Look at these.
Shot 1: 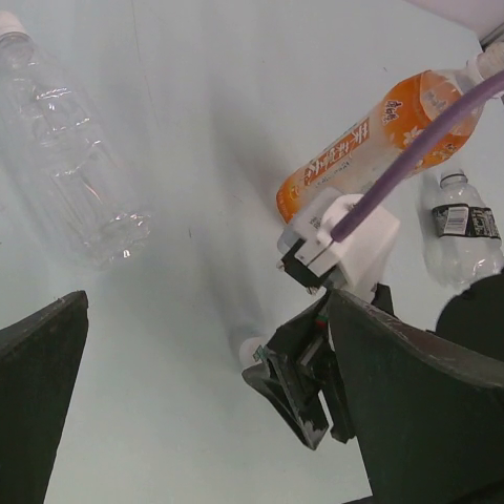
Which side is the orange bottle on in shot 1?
Right
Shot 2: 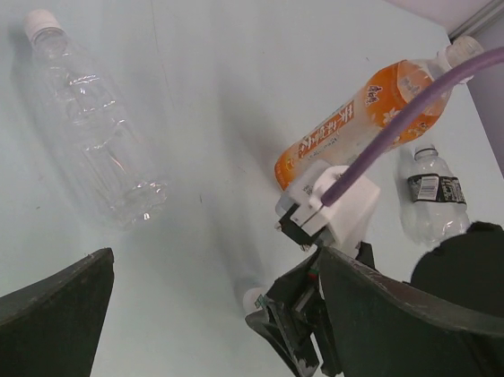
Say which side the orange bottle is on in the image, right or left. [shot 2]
Right
